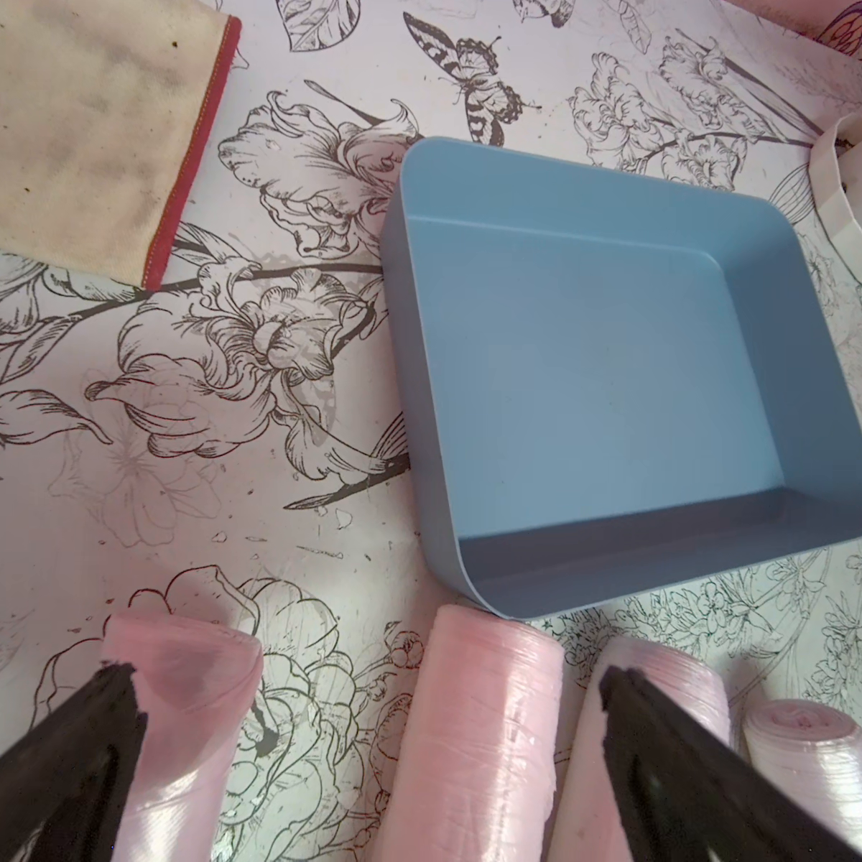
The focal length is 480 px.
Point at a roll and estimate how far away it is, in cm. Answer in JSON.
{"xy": [470, 803], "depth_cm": 14.4}
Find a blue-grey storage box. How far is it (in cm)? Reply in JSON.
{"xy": [638, 444], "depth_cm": 25.7}
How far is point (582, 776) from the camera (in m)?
0.19
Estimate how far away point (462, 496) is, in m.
0.21
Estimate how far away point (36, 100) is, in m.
0.17
